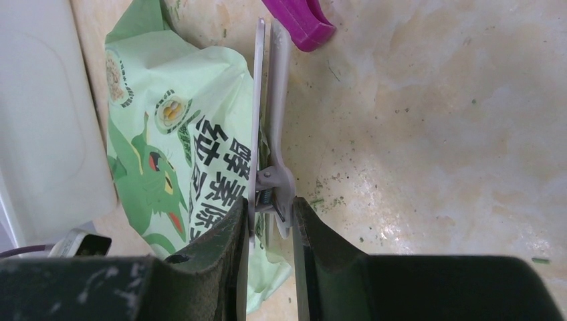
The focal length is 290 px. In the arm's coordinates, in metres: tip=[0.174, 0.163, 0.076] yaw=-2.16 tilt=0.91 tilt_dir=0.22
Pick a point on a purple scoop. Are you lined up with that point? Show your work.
Purple scoop: at (298, 13)
Spot straight below the gripper: (279, 200)
Error right in the image ≈ -0.020 m, after correcting for the viewing angle (in raw pixels, the point is right of the landing spot)
Error up in the image ≈ 0.096 m
Image right, in the arm's axes = (cos(yaw), sin(yaw)) = (cos(-2.16), sin(-2.16)) = (-0.556, -0.831)
Image up, in the arm's axes = (-sin(yaw), cos(yaw)) = (0.831, -0.556)
Move = error right · image right + error up · image up = -0.020 · (-0.556, -0.831) + 0.096 · (0.831, -0.556) = (0.091, -0.037) m
New position = tip + move = (0.174, 0.163) + (0.091, -0.037) = (0.265, 0.126) m
Length of the move = √(0.091² + (-0.037)²) = 0.098 m
Lined up (within 0.02 m)? 0.098 ≥ 0.02, so no
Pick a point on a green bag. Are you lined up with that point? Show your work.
Green bag: at (180, 133)
Spot straight below the gripper: (279, 200)
Error right in the image ≈ -0.114 m
Error up in the image ≈ 0.019 m
Image right, in the arm's axes = (cos(yaw), sin(yaw)) = (cos(-2.16), sin(-2.16)) = (-0.556, -0.831)
Image up, in the arm's axes = (-sin(yaw), cos(yaw)) = (0.831, -0.556)
Move = error right · image right + error up · image up = -0.114 · (-0.556, -0.831) + 0.019 · (0.831, -0.556) = (0.079, 0.084) m
New position = tip + move = (0.174, 0.163) + (0.079, 0.084) = (0.253, 0.247) m
Length of the move = √(0.079² + 0.084²) = 0.115 m
Lined up (within 0.02 m)? 0.115 ≥ 0.02, so no
